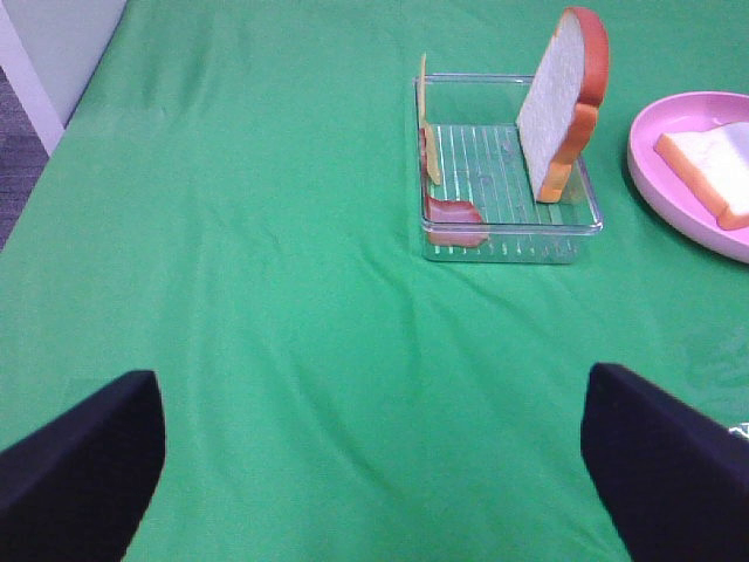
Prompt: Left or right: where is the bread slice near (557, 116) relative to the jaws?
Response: right

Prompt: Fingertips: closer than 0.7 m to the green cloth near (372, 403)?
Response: yes

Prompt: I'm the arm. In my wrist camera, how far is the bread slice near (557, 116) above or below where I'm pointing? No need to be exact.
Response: up 0.01 m

